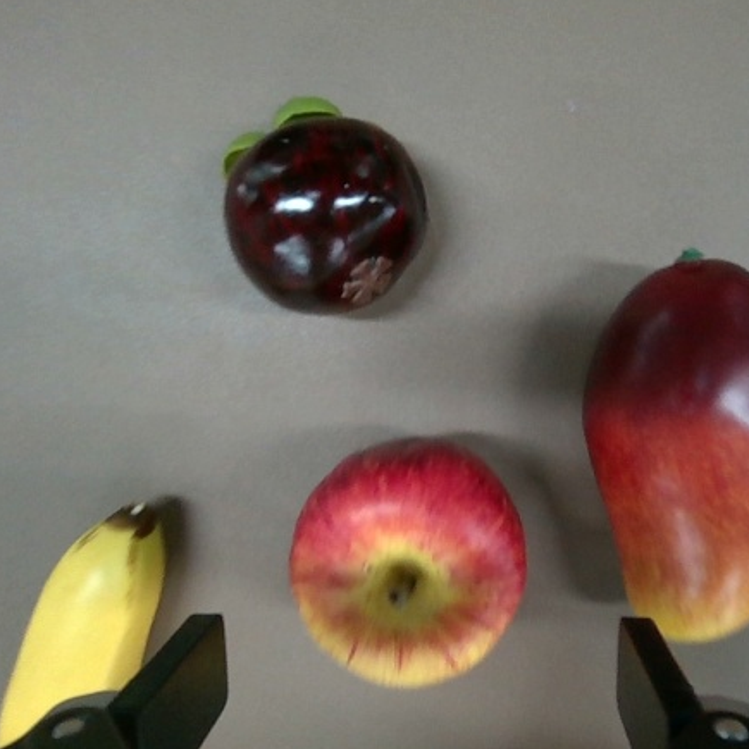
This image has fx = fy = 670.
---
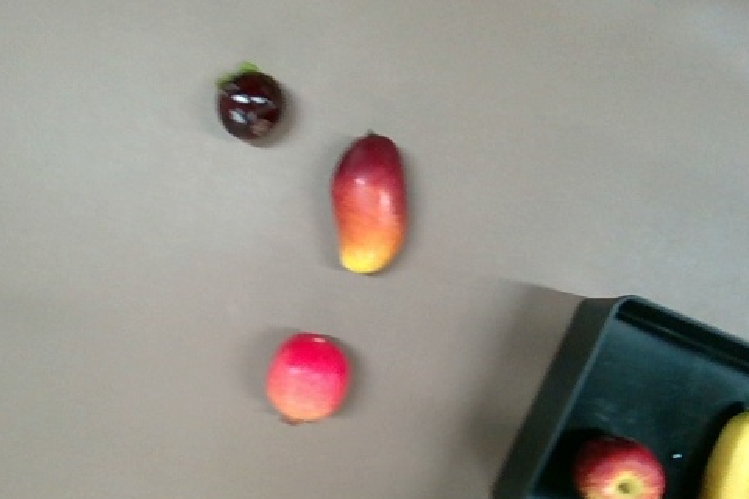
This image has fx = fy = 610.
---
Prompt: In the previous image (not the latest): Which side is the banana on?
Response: Left

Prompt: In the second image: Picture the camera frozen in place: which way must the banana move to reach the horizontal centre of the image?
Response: Left

